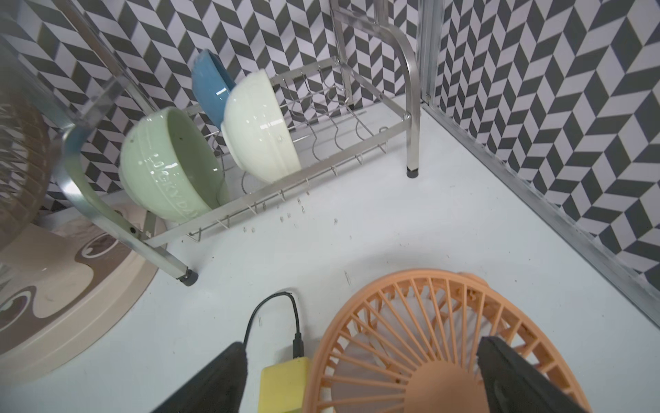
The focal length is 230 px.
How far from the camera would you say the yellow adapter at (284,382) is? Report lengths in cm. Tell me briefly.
From the lens, the yellow adapter at (284,382) is about 17.6 centimetres away.
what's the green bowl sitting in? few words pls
a metal wire rack
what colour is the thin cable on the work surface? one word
black
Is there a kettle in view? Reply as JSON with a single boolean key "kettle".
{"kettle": false}
